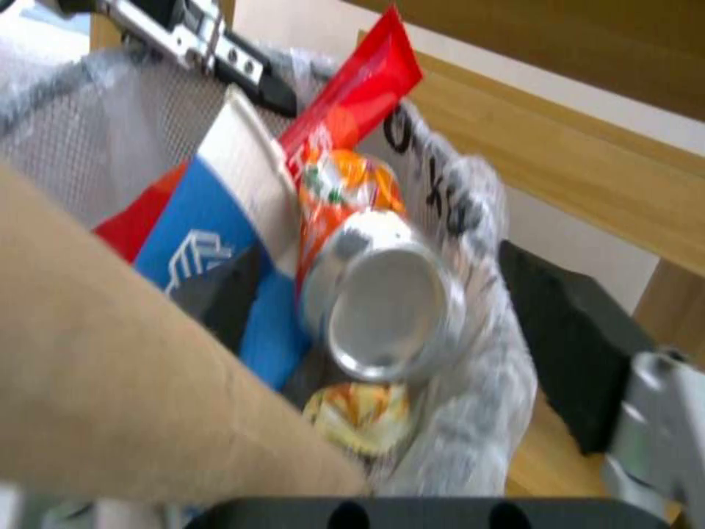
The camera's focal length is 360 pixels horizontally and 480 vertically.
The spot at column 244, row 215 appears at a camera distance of 13.8 centimeters.
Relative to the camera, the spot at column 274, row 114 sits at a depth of 22.4 centimeters.
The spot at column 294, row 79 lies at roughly 22.1 centimeters from the camera.
